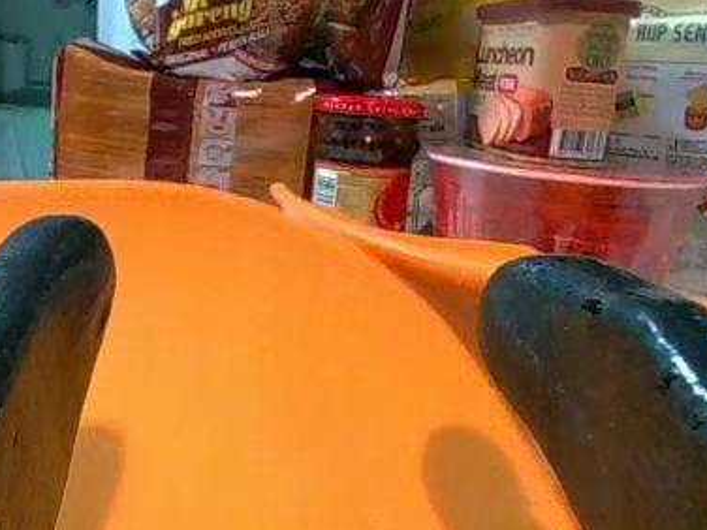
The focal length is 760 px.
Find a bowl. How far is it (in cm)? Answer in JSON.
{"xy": [627, 218], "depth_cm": 33.1}
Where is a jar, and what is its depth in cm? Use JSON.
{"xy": [367, 134], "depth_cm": 42.1}
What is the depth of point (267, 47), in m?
0.464
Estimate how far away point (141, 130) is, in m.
0.473
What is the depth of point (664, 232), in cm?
34.1
